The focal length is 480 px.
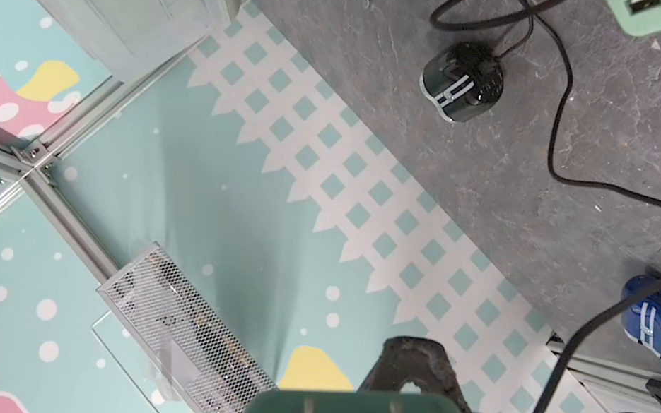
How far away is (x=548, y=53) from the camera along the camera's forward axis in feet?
1.004

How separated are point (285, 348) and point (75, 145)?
44.5 cm

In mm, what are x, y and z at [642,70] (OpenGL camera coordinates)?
(174, 71, -257)

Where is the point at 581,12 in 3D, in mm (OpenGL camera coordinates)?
(143, 103, -264)

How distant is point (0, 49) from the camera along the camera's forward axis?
568mm

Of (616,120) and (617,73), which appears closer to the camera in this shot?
(617,73)

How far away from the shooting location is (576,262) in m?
0.474

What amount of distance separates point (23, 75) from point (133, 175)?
197 millimetres

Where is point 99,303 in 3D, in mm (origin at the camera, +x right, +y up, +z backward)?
(-348, -136, -729)

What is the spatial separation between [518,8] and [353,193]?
48.6cm

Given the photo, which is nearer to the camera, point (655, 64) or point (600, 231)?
point (655, 64)

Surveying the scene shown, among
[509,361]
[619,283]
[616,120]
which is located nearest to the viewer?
[616,120]

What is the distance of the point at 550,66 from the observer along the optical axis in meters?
0.313

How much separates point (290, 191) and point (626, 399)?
54.6 cm

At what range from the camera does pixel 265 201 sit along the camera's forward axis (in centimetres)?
76.3

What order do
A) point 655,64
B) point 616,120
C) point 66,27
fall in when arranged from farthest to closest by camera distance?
point 66,27
point 616,120
point 655,64

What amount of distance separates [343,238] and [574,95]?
1.582 ft

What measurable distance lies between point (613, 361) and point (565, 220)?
0.813ft

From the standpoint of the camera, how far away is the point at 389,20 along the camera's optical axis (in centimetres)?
43.9

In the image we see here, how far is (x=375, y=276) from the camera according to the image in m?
0.751

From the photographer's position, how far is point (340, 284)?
748mm

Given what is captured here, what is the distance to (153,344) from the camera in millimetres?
563

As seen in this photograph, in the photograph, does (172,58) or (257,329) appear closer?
(257,329)
